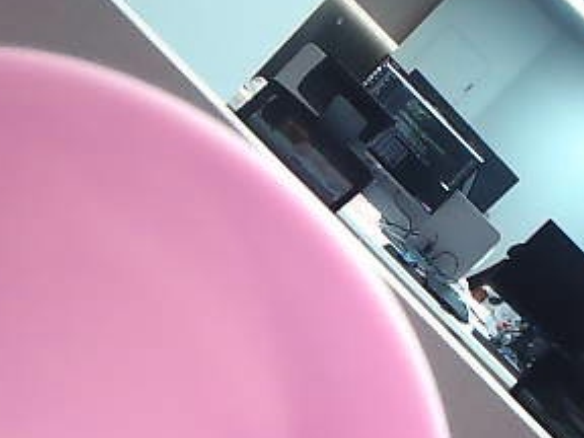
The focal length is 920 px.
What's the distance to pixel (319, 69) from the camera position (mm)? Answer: 2612 millimetres
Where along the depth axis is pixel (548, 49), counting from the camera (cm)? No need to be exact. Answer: 548 centimetres
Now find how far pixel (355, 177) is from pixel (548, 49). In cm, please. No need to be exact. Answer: 310 centimetres
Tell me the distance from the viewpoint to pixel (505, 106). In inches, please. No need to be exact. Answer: 217 inches
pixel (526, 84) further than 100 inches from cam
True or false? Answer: True
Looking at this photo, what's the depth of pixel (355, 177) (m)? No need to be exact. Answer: 2.83 metres
